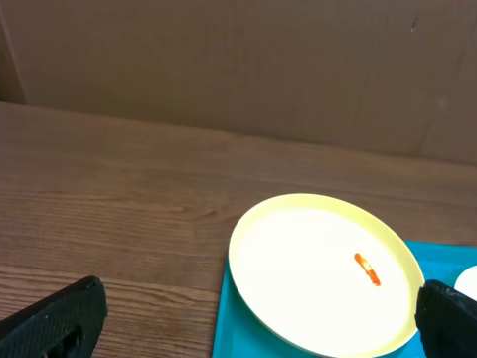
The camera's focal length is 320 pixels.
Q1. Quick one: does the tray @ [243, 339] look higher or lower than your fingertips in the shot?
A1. The tray @ [243, 339] is lower in the shot.

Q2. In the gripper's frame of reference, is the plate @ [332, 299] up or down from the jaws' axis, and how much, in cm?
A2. Target offset 15.6 centimetres down.

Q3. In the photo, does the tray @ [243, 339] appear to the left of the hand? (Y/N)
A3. Y

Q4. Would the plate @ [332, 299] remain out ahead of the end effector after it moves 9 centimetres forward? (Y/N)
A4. Y

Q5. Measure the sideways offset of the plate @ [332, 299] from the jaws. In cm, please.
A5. Around 6.5 centimetres right.

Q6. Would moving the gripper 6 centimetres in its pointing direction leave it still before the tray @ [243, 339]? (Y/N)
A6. Y

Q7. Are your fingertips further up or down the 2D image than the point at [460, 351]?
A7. The fingertips are further up in the 2D image.

